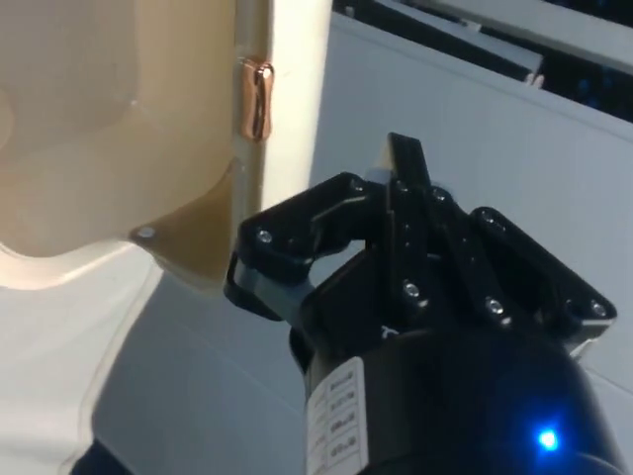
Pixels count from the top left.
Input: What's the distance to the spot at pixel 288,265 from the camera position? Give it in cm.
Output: 15.6
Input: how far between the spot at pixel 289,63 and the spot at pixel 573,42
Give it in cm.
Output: 59.8
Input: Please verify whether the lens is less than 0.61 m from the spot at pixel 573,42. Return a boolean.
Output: false
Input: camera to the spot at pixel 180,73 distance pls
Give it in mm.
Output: 537
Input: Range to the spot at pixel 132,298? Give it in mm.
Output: 690
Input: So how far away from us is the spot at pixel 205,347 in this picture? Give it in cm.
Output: 128.3
